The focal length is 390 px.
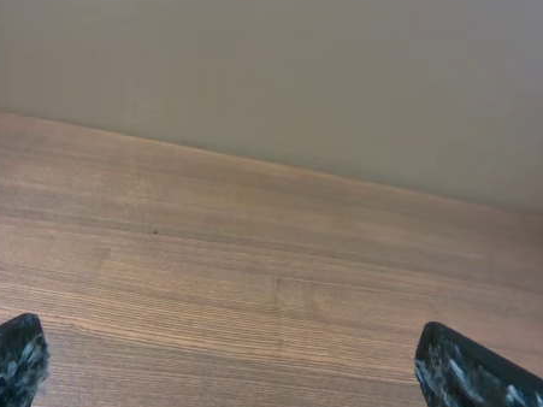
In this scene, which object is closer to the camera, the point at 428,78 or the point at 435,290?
the point at 435,290

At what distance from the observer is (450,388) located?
0.281ft

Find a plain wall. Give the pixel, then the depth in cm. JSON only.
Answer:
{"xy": [332, 66], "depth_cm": 58.1}

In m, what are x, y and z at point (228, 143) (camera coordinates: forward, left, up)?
(0.631, 0.071, 0.097)

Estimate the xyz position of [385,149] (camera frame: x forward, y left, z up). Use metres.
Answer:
(0.659, -0.186, 0.088)

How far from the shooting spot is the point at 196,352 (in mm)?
292

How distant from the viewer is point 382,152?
661 millimetres

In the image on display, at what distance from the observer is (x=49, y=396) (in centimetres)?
23.3

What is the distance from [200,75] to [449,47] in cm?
36.2

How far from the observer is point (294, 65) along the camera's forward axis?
1.886ft

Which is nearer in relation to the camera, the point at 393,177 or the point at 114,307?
the point at 114,307

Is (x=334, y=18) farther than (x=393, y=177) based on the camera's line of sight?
No

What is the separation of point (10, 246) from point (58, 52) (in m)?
0.336

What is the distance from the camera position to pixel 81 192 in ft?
1.416

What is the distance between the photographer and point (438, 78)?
1.978 feet

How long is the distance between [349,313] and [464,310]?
14.0 centimetres

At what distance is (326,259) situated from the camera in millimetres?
443

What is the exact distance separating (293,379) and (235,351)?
48 millimetres
